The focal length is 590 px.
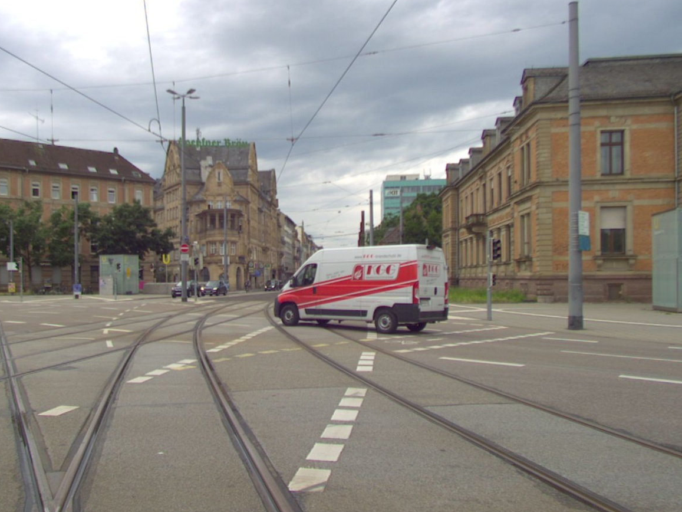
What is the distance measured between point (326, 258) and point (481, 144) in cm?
4299

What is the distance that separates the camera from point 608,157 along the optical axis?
1396 inches

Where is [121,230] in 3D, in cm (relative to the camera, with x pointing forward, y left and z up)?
(6938, 2698, 312)

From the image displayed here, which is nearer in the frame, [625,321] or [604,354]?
[604,354]

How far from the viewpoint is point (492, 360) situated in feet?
35.3

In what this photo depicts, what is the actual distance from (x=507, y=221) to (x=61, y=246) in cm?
5020

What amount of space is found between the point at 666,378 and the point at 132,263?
2284 inches

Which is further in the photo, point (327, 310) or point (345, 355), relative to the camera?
point (327, 310)

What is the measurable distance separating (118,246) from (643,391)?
68.6 metres

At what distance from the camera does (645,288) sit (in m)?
34.7

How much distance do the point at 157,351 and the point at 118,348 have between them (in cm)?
93

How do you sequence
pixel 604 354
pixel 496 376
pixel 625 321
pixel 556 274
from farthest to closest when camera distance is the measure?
pixel 556 274, pixel 625 321, pixel 604 354, pixel 496 376

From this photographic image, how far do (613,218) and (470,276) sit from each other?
20948mm

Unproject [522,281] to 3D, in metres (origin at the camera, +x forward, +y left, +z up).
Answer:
(38.51, -10.96, -1.56)

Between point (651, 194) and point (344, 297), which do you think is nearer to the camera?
point (344, 297)

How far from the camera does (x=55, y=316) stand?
20676mm

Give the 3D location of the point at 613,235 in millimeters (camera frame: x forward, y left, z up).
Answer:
(35123, -14718, 1029)

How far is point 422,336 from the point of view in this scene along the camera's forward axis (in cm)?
1507

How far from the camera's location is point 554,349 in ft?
42.5

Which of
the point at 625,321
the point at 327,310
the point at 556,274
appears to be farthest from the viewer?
the point at 556,274

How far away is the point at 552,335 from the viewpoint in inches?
652

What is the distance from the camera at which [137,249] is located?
73.6m

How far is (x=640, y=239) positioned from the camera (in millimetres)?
34796
